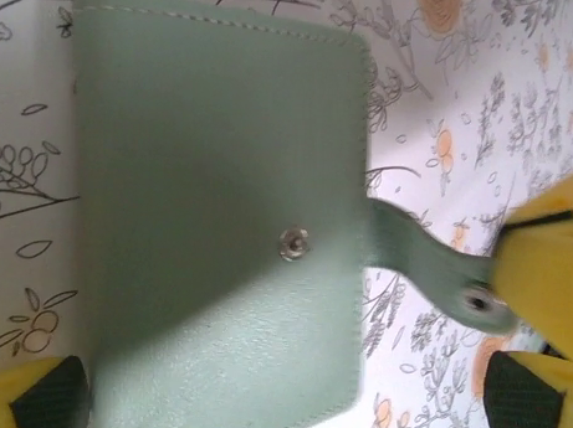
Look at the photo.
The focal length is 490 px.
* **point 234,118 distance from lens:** 10.6 centimetres
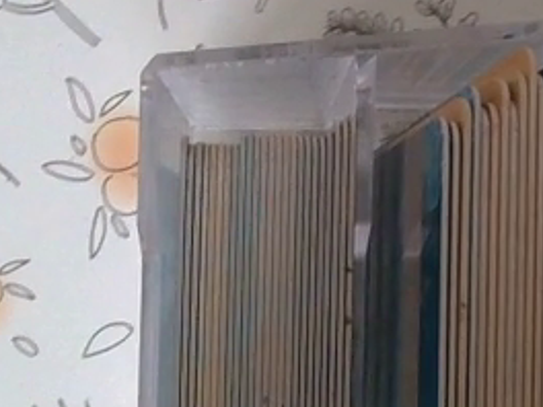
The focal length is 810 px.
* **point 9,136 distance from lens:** 17.9 centimetres
